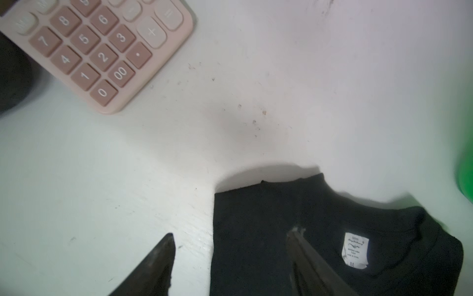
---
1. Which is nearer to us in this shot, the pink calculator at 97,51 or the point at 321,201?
pink calculator at 97,51
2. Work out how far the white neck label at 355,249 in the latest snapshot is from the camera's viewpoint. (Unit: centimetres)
19.5
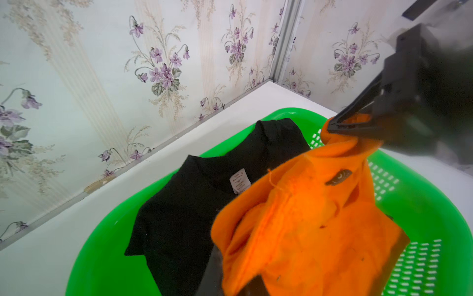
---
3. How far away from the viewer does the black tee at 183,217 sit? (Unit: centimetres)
16.8
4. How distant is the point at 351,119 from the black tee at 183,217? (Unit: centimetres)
21.4
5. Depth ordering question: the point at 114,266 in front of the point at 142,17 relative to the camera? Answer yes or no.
yes
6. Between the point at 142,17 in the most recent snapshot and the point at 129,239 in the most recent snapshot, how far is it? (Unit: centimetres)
27.7
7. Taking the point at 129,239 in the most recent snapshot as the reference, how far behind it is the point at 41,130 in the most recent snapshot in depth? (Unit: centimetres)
4.9
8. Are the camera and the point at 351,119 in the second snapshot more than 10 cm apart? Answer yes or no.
yes
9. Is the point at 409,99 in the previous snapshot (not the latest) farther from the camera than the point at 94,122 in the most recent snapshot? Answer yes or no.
no
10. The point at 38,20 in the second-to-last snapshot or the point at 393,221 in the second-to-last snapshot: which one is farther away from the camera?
point at 393,221 in the second-to-last snapshot
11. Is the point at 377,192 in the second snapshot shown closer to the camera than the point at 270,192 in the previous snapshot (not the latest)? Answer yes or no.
no
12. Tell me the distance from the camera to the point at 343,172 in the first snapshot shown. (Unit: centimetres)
19.3
